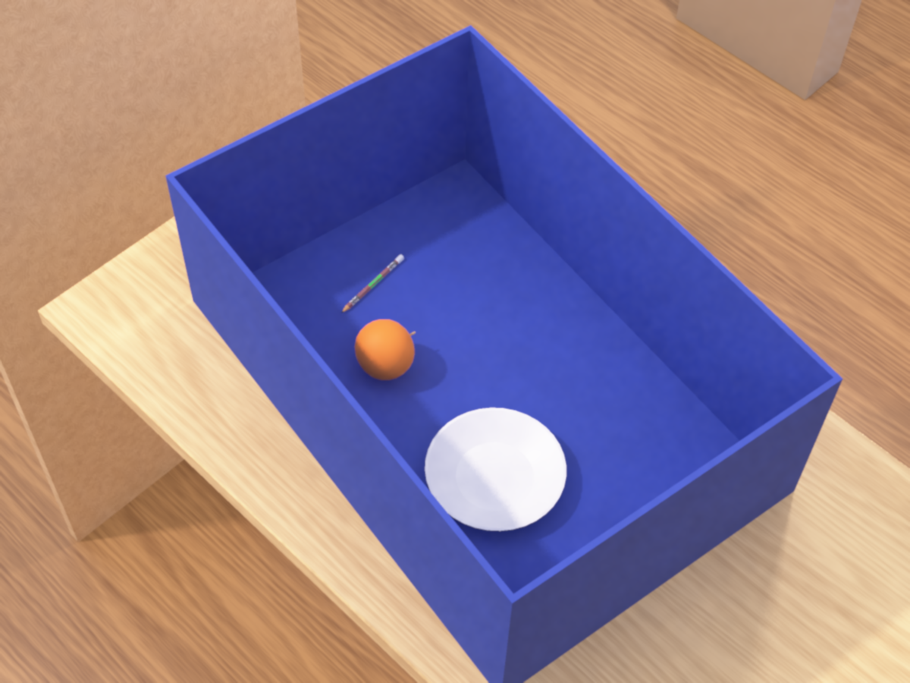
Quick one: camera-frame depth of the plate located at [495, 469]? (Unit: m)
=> 1.55m
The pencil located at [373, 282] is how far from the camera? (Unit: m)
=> 1.69m
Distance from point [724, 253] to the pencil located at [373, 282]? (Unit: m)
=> 1.26m
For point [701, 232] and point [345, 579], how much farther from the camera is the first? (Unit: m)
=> 1.33m
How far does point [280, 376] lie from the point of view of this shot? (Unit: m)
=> 1.52m
